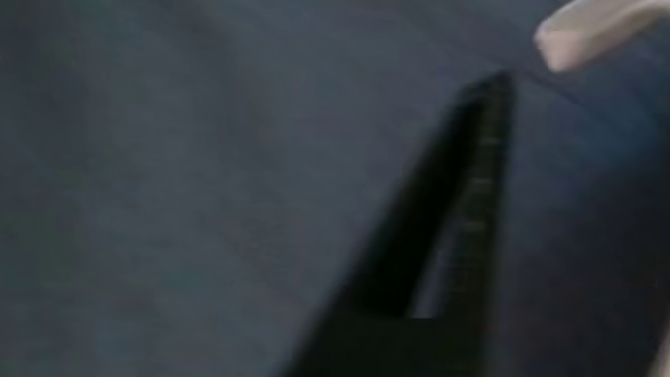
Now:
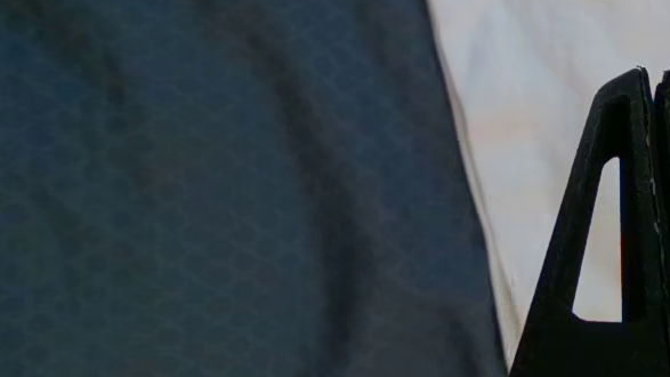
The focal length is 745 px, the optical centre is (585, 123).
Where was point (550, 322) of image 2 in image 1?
on the gripper
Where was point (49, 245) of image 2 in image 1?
out of view
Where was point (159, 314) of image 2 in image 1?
out of view
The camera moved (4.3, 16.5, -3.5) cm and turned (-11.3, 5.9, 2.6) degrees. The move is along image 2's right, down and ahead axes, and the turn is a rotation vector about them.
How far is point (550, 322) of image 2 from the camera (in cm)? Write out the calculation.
In image 1: it moves with the camera, so can't triangulate
Depth ≈ 8.4 cm
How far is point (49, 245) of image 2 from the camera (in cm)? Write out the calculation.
In image 1: out of view, so can't triangulate
Depth ≈ 19.8 cm
